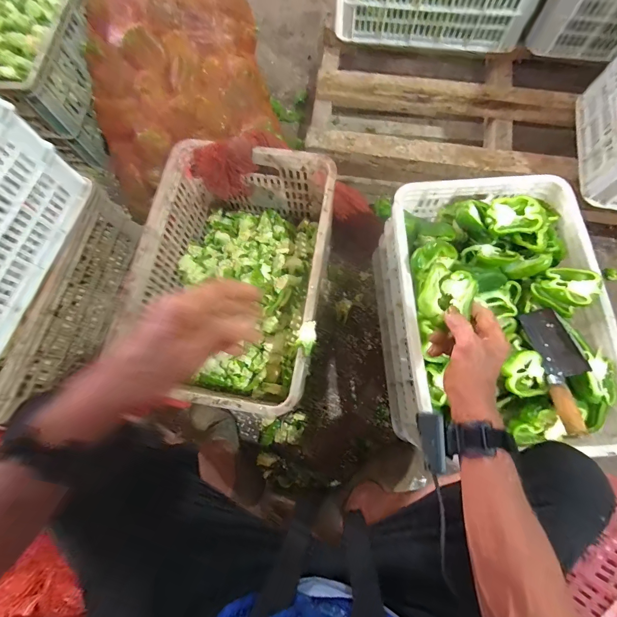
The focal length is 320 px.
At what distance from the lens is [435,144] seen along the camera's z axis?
0.861m

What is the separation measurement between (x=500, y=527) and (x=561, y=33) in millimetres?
1119

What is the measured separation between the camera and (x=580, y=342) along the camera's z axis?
54.5 cm

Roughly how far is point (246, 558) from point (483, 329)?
0.390 metres

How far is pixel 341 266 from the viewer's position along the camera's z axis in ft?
2.931

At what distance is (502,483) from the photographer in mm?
336

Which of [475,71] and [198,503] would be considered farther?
[475,71]

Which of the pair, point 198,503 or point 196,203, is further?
point 196,203

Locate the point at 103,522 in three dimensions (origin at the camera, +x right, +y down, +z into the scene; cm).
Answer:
(-19.6, 20.5, 31.1)

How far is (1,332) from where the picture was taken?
0.547 metres

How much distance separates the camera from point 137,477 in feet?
1.091

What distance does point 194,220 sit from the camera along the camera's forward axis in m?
0.793

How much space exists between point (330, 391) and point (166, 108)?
2.659ft

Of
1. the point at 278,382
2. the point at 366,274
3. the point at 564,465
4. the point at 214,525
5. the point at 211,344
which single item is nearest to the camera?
the point at 211,344

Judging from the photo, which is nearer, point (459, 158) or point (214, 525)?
point (214, 525)

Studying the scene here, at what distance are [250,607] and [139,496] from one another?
15.9 cm

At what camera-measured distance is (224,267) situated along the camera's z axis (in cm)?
75.3

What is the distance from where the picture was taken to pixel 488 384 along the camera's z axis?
1.265 ft

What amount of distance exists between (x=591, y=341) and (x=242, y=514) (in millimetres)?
625

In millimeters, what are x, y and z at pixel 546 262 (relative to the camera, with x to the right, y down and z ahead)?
(439, -84, 599)

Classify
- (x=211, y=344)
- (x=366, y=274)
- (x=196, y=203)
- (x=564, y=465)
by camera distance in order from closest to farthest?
1. (x=211, y=344)
2. (x=564, y=465)
3. (x=196, y=203)
4. (x=366, y=274)

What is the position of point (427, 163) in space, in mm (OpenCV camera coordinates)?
(296, -359, 805)

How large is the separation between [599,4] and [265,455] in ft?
4.259
